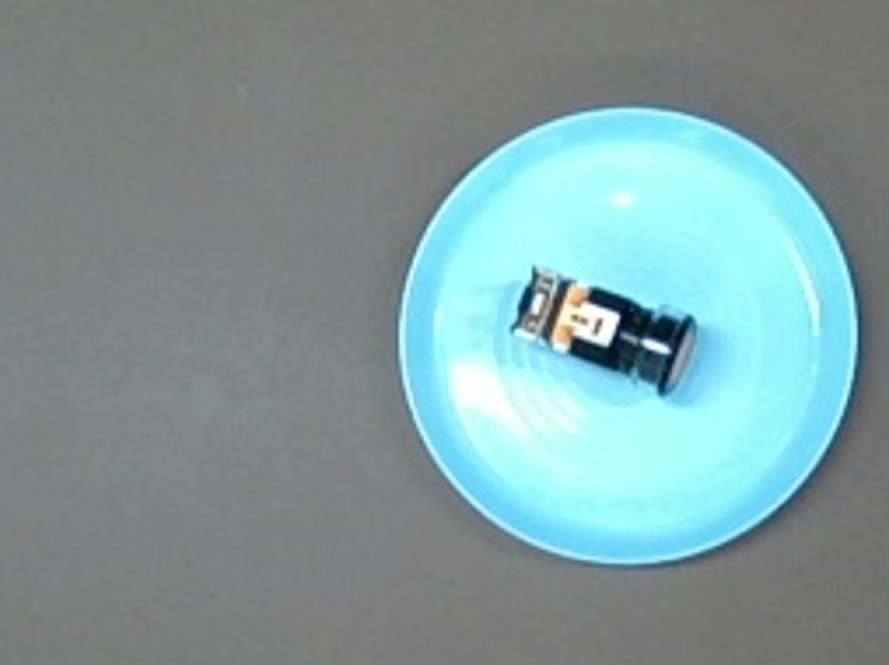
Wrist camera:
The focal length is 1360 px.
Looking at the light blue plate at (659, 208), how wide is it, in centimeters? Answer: 18.7 cm.
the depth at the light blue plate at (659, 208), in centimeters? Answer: 56.4 cm.
